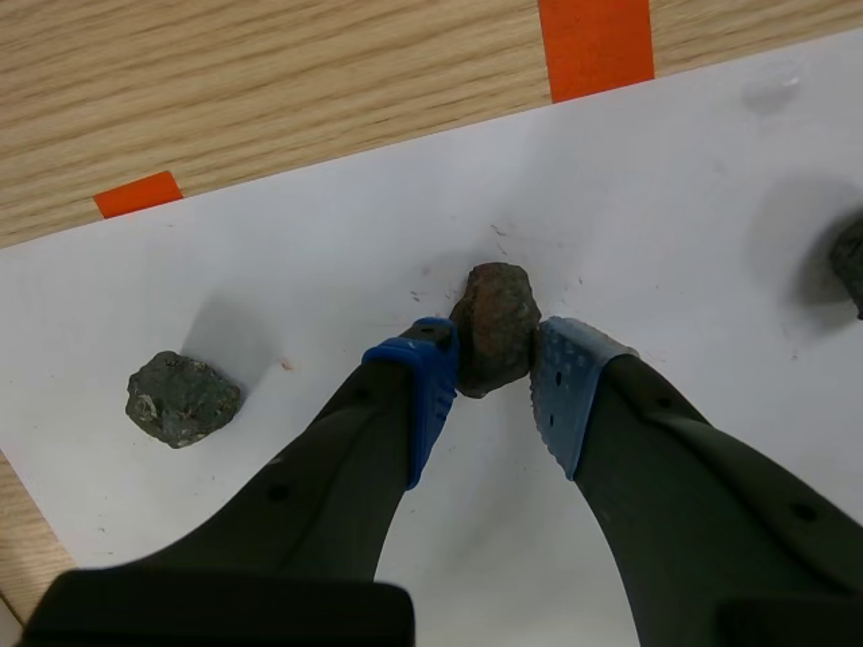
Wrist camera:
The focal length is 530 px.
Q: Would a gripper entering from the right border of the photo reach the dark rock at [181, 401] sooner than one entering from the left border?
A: no
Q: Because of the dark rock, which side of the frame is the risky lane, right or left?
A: left
